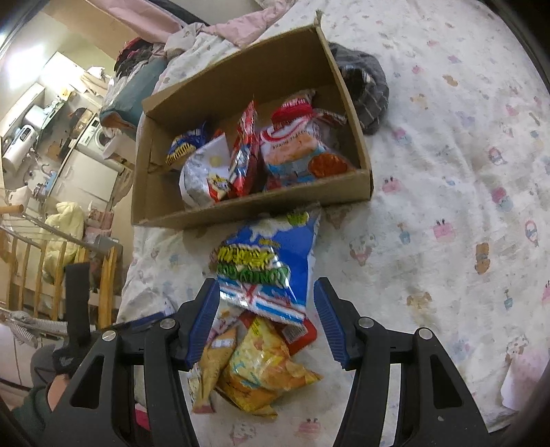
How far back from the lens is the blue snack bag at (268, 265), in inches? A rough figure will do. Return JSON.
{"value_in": 6}
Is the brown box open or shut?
The brown box is open at the top.
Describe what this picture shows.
A black gripper reaches over a bed with a floral cover, where colourful shiny packets lie in and in front of a brown box.
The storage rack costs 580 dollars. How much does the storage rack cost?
580 dollars
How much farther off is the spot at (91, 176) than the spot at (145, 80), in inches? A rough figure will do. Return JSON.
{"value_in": 53}
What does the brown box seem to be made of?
Cardboard
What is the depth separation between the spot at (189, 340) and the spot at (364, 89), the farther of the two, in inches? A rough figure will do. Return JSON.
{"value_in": 4}
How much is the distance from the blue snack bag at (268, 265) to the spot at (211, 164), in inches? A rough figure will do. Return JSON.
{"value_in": 6}
